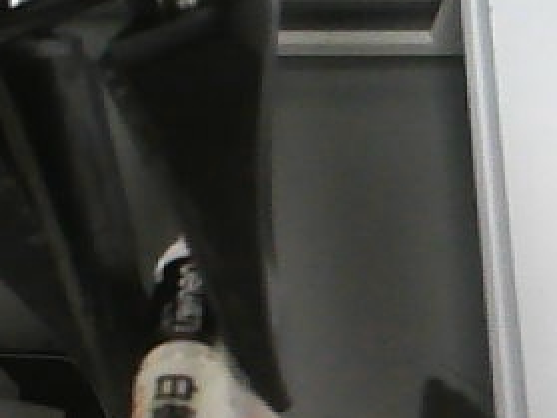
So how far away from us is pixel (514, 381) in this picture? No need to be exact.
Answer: about 482 mm
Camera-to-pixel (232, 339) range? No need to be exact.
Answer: about 161 mm
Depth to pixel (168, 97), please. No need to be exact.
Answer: about 134 mm
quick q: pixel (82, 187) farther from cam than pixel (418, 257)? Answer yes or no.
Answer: no
